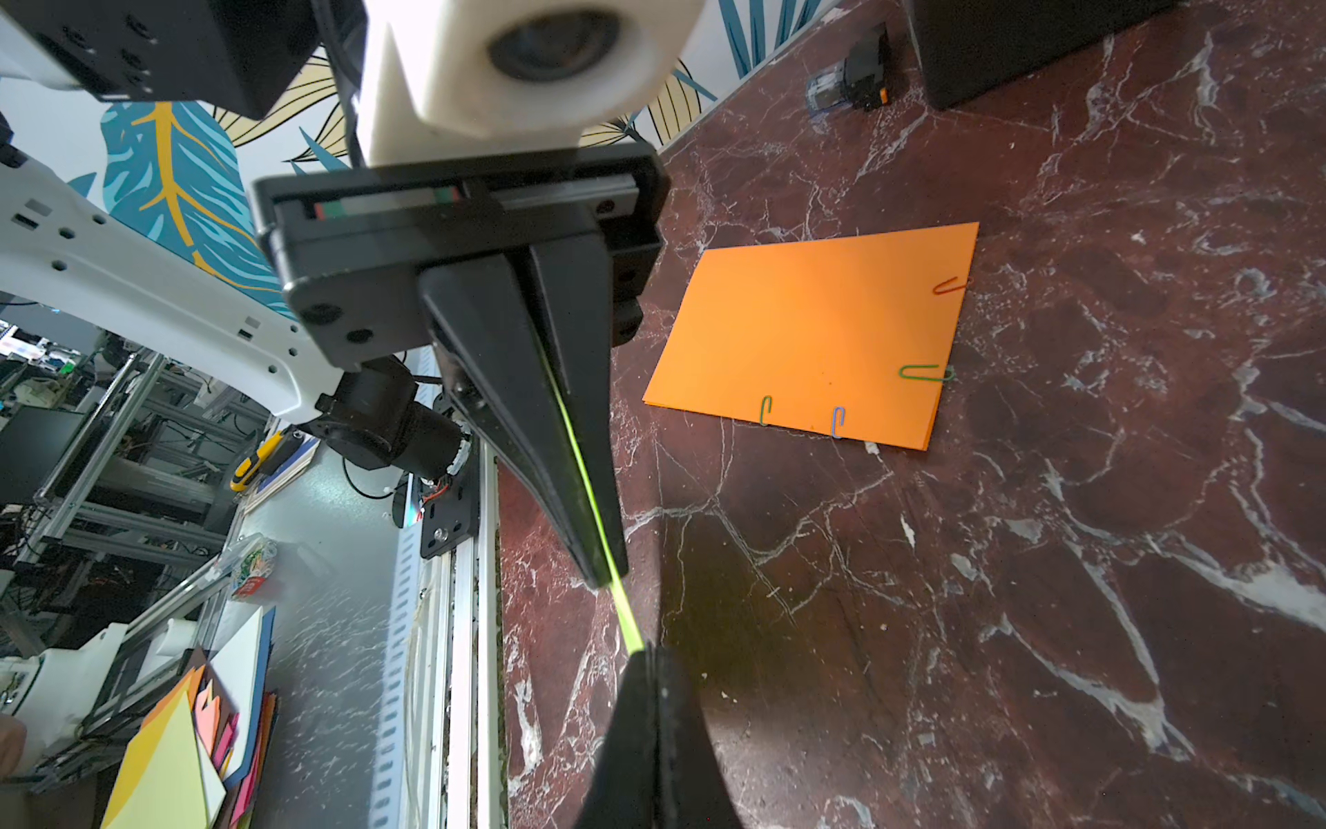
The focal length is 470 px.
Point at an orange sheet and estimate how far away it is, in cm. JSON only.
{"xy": [803, 320], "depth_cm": 33.9}
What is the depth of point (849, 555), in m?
0.258
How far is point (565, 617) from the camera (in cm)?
34.5
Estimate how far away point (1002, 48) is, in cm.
30.9
